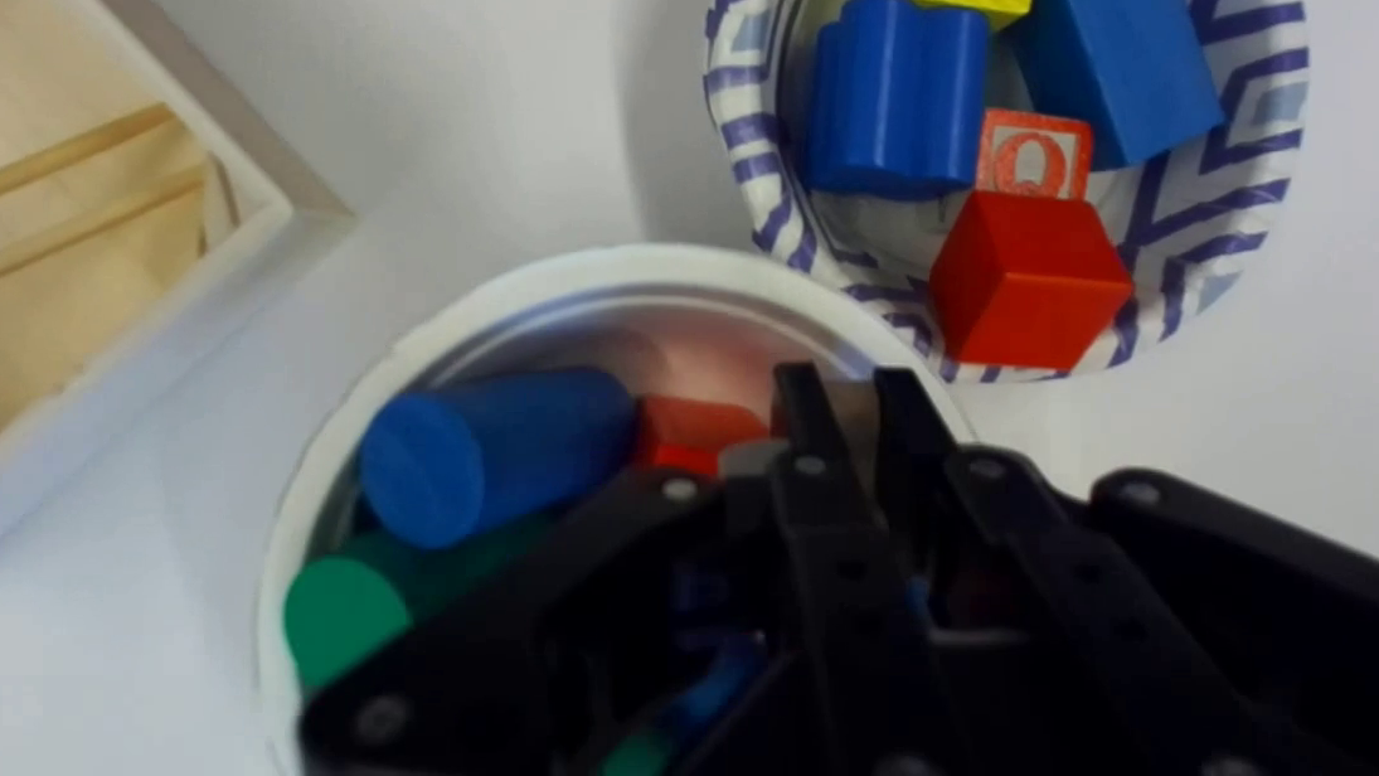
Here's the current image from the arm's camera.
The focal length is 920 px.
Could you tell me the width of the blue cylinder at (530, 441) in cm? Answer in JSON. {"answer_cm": 2.7}
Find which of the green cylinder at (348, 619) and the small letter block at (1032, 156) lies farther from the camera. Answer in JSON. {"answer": "small letter block"}
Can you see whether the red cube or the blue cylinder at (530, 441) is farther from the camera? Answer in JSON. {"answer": "red cube"}
